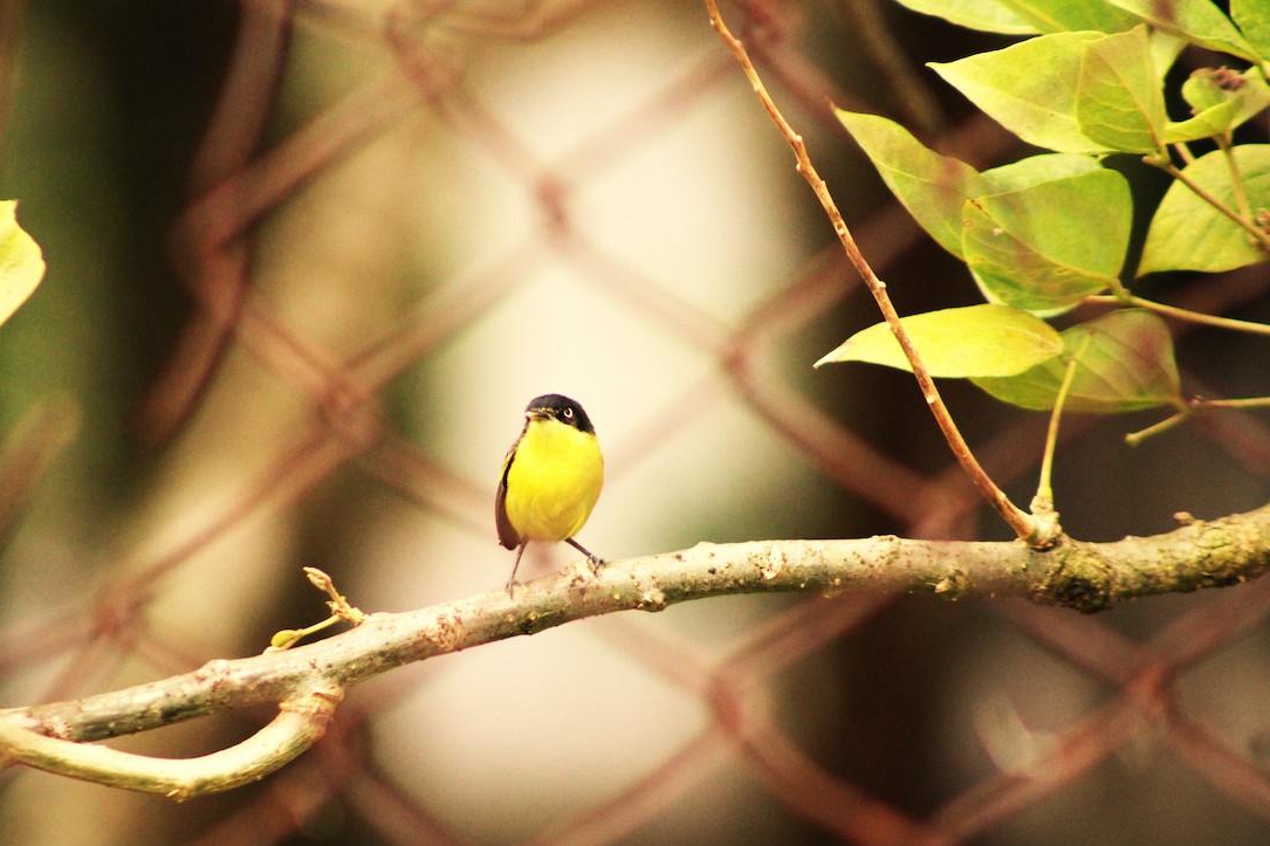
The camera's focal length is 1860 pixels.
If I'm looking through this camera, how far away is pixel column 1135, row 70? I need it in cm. Somewhere near 50.4 centimeters.
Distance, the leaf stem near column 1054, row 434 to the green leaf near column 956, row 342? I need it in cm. Looks like 4.1 centimeters.
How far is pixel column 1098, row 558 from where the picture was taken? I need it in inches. It's about 21.2 inches away.
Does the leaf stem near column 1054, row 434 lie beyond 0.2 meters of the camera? Yes.
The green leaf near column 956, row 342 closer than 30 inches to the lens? Yes.
